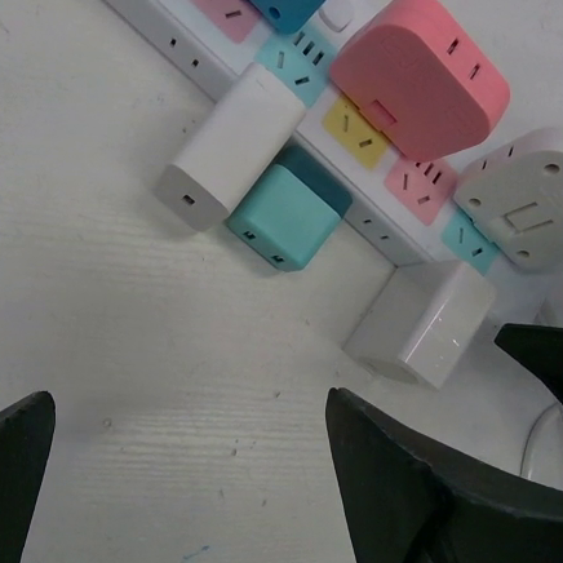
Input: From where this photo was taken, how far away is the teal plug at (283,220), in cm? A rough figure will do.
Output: 23 cm
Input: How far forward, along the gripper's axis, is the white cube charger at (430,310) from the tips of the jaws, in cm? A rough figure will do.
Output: 7 cm
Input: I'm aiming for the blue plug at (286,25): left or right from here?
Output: Right
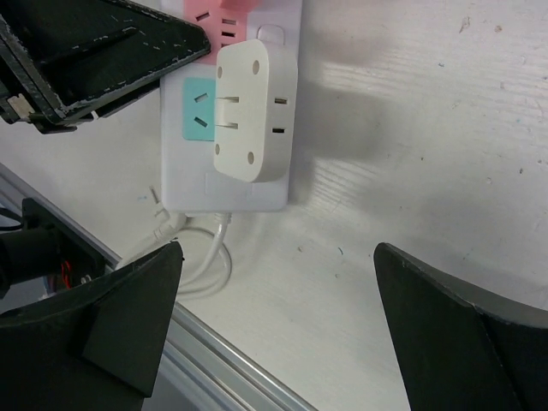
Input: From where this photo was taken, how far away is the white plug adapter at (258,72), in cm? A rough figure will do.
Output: 15 cm
